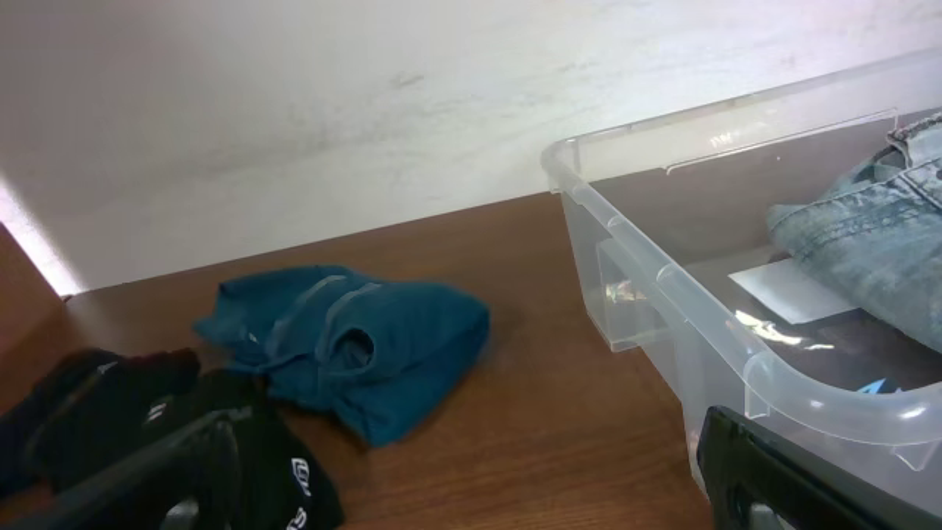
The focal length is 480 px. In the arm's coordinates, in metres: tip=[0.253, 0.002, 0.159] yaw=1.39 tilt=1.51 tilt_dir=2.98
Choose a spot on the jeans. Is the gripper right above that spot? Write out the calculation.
Jeans: at (869, 243)
Spot straight below the gripper: below the image
Error right in the image ~ 0.242 m
Error up in the image ~ 0.212 m
Image right, in the arm's axes = (cos(yaw), sin(yaw)) = (cos(1.39), sin(1.39)) = (0.180, 0.984)
Image up, in the arm's axes = (-sin(yaw), cos(yaw)) = (-0.984, 0.180)
Move = error right * image right + error up * image up = 0.242 * (0.180, 0.984) + 0.212 * (-0.984, 0.180) = (-0.165, 0.276) m
Goal = tip + move = (0.253, 0.002) + (-0.165, 0.276) = (0.088, 0.278) m
Distance to move = sqrt((-0.165)**2 + 0.276**2) = 0.322 m
Lined up (within 0.02 m)? 0.322 >= 0.02, so no
